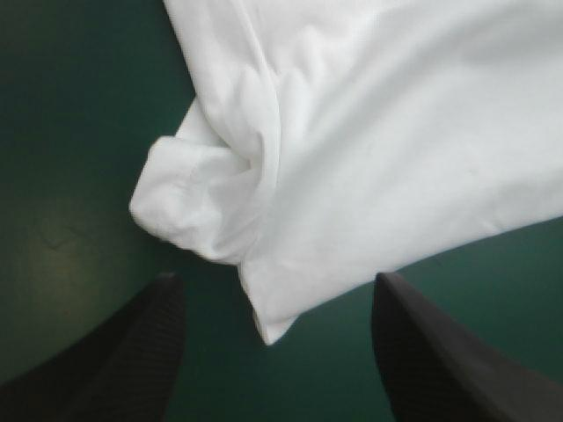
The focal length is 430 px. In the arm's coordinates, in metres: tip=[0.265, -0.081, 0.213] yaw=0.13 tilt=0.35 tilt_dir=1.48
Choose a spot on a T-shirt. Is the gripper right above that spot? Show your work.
T-shirt: at (369, 132)
Going straight down, the gripper lands at: (262, 239)
Offset right in the picture ≈ 0.066 m
Offset up in the picture ≈ 0.062 m
Picture right, in the arm's axes = (cos(yaw), sin(yaw)) = (cos(0.13), sin(0.13)) = (0.992, 0.130)
Picture up, in the arm's axes = (-sin(yaw), cos(yaw)) = (-0.130, 0.992)
Move = offset right · picture right + offset up · picture up = 0.066 · (0.992, 0.130) + 0.062 · (-0.130, 0.992) = (0.057, 0.070) m
Target = tip + move = (0.265, -0.081) + (0.057, 0.070) = (0.322, -0.011) m
Distance to move = √(0.057² + 0.070²) = 0.090 m
Lined up (within 0.02 m)? 0.090 ≥ 0.02, so no
